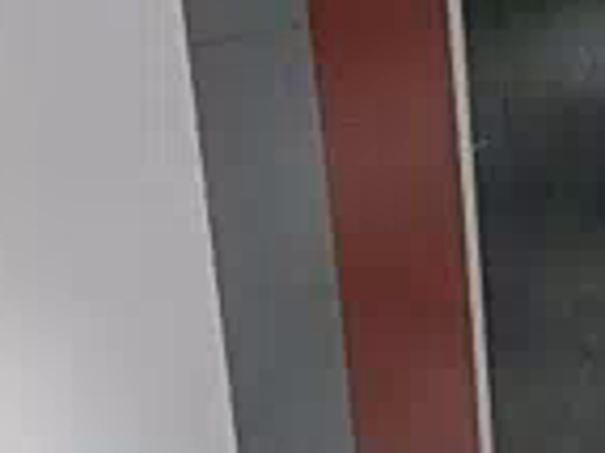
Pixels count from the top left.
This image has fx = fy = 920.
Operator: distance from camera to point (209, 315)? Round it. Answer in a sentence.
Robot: Along the camera's viewing axis, point (209, 315) is 21 in out.
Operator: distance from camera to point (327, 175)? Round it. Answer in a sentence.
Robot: Along the camera's viewing axis, point (327, 175) is 91 in out.
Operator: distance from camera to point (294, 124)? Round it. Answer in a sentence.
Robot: Along the camera's viewing axis, point (294, 124) is 85 in out.
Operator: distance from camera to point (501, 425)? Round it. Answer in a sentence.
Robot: Along the camera's viewing axis, point (501, 425) is 136 in out.
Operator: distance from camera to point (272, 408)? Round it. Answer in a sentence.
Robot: Along the camera's viewing axis, point (272, 408) is 83 in out.
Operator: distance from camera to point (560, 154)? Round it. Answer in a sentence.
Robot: Along the camera's viewing axis, point (560, 154) is 156 in out.
